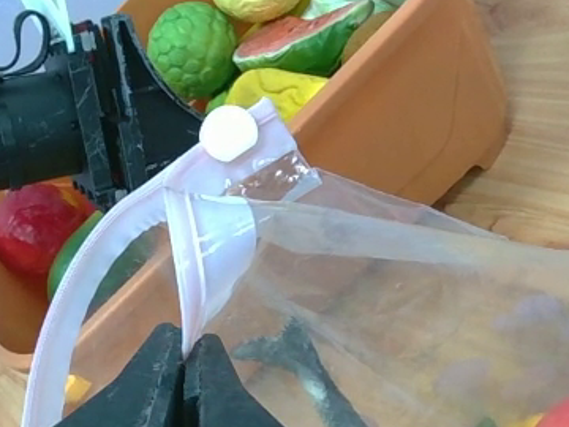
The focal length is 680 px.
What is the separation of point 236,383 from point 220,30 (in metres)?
0.46

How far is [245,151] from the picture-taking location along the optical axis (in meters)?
0.19

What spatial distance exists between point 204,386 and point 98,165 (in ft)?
0.81

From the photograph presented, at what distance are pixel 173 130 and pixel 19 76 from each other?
0.08 m

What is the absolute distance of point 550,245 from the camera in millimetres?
434

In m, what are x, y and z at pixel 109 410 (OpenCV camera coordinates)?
(-0.025, 0.028, 0.092)

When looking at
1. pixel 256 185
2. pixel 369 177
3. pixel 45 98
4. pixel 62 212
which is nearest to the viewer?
pixel 256 185

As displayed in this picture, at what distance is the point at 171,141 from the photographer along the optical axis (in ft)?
1.17

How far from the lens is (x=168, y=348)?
0.407ft

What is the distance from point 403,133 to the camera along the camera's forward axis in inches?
16.13

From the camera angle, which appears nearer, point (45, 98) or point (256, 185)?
point (256, 185)

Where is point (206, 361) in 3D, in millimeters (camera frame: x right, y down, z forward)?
(-14, 26, 116)

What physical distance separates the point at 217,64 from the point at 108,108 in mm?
209

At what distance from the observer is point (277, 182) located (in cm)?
19.5

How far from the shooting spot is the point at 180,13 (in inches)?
21.13

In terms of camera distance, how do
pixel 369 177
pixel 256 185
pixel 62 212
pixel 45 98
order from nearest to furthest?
pixel 256 185 → pixel 45 98 → pixel 369 177 → pixel 62 212

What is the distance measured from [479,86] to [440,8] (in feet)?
0.27

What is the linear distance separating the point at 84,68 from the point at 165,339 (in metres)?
0.23

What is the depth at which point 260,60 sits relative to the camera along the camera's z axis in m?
0.47

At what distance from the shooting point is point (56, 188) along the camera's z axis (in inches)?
20.83

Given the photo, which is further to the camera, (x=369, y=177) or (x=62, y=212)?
(x=62, y=212)

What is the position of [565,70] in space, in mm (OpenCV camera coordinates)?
(193, -98, 500)
